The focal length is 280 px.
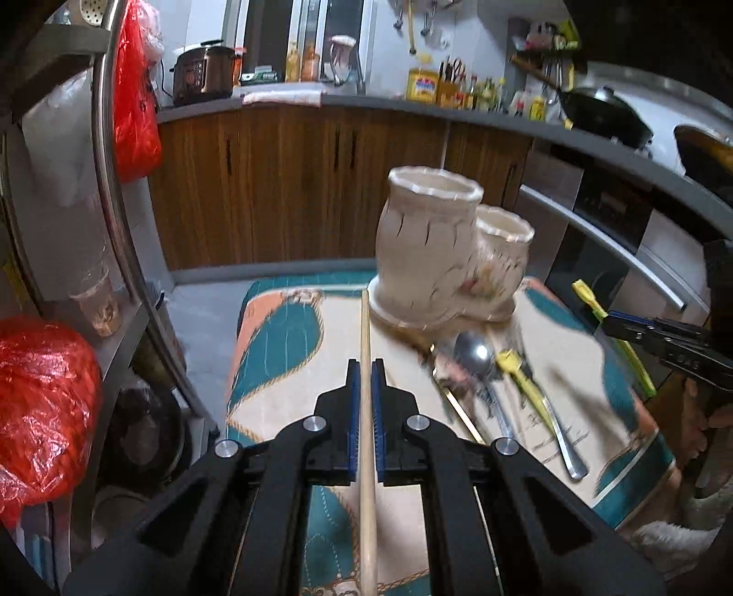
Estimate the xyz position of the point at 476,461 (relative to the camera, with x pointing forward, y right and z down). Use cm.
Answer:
(6.0, 2.9, 4.1)

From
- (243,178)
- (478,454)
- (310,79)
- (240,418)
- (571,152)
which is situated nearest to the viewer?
(478,454)

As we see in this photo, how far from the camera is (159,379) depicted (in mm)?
560

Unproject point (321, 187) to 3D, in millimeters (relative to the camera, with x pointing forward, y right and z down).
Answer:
(1017, -160, -436)

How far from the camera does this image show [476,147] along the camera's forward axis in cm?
79.5

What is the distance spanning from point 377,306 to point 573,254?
517mm

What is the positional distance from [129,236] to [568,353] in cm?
62.7

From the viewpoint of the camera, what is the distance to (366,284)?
0.356 m

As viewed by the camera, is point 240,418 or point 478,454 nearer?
point 478,454

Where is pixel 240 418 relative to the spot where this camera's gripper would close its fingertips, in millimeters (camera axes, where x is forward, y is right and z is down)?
(61, -96, 56)

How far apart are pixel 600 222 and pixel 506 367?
44.4 cm

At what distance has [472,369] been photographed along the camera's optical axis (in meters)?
0.254

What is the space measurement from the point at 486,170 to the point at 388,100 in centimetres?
43.4

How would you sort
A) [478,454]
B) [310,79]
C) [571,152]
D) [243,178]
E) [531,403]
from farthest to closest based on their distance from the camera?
[310,79], [243,178], [571,152], [531,403], [478,454]

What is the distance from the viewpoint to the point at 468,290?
0.893 ft

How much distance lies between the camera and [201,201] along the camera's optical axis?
0.924 m

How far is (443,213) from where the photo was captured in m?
0.209

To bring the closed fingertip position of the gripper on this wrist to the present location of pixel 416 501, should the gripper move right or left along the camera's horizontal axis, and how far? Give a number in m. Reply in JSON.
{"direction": "right", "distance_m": 0.037}

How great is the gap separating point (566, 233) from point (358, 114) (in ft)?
2.591

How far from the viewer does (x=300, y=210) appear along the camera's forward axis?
1.055 m

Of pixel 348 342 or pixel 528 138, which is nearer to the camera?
pixel 348 342

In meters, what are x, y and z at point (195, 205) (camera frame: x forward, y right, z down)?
(0.925, -0.660, -0.378)

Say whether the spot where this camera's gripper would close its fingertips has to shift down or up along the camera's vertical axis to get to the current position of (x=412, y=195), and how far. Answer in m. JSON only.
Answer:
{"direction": "up", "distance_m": 0.117}

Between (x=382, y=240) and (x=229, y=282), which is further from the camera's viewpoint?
(x=229, y=282)

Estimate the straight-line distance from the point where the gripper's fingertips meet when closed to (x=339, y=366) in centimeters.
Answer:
12.4

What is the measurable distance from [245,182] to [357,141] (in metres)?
0.443

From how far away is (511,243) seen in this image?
9.49 inches
